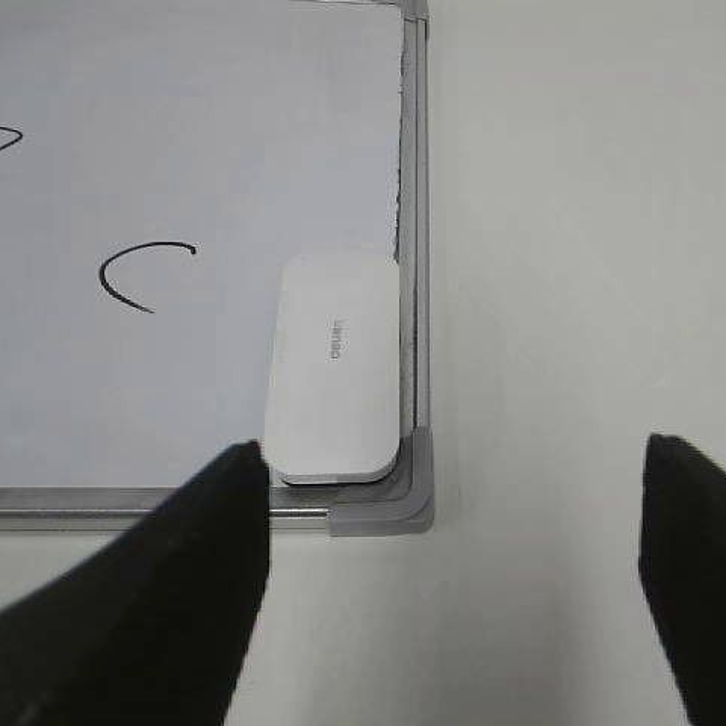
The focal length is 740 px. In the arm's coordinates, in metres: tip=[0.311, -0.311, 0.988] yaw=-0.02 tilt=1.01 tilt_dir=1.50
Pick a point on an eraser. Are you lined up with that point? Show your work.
Eraser: at (339, 368)
Going straight down, the gripper lands at: (406, 691)
Gap right in the image ≈ -0.036 m
Gap up in the image ≈ 0.134 m
Image right, in the arm's axes = (cos(yaw), sin(yaw)) = (cos(-0.02), sin(-0.02)) = (1.000, -0.020)
Image up, in the arm's axes = (-sin(yaw), cos(yaw)) = (0.020, 1.000)
Move = gap right × image right + gap up × image up = -0.036 × (1.000, -0.020) + 0.134 × (0.020, 1.000) = (-0.033, 0.135) m
New position = tip + move = (0.311, -0.311) + (-0.033, 0.135) = (0.278, -0.176) m
Length of the move = √((-0.033)² + 0.135²) = 0.139 m
Lined up (within 0.02 m)? 0.139 ≥ 0.02, so no
